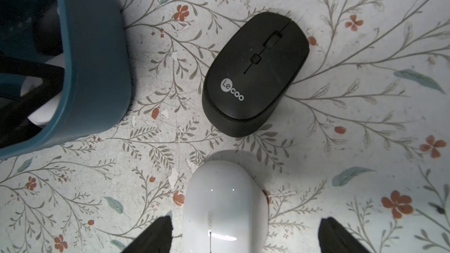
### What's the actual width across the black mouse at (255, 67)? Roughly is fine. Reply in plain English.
The breadth of the black mouse at (255, 67) is about 0.06 m.

